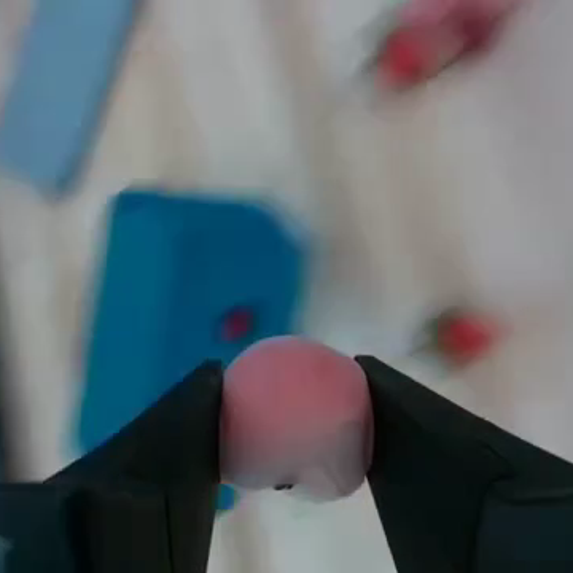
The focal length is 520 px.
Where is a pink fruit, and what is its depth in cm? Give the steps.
Pixel: (293, 417)
Opposite edges: (293, 489), (302, 338)
Apparent size = sqrt((302 - 293)^2 + (489 - 338)^2) = 151 px
True size: about 2.7 cm
Depth = focal length * true size / apparent size = 520 * 2.7 / 151 = 9.3 cm
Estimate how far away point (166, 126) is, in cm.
40.1
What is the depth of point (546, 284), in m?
0.28
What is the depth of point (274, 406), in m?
0.09
